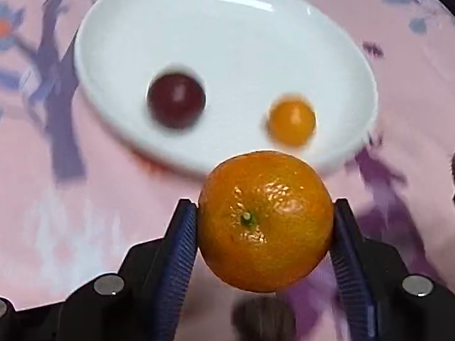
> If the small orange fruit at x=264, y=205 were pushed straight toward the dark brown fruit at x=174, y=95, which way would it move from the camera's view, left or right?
Left
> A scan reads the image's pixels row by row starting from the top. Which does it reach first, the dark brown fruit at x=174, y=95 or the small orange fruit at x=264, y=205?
The dark brown fruit
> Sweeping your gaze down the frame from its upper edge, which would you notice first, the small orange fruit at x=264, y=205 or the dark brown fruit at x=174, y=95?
The dark brown fruit
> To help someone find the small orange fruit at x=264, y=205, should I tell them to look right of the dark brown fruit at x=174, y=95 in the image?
Yes
